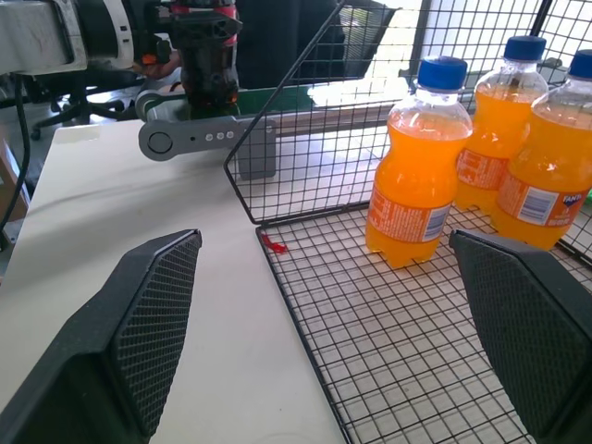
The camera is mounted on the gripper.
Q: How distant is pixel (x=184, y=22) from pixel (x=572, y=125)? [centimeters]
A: roughly 32.6 cm
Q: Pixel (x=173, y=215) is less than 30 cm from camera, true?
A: no
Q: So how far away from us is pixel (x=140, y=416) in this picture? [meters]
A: roughly 0.063 m
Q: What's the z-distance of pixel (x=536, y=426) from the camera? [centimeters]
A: roughly 6.6 cm
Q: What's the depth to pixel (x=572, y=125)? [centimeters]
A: roughly 26.4 cm
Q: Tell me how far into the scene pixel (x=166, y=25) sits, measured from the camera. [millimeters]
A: roughly 324 mm
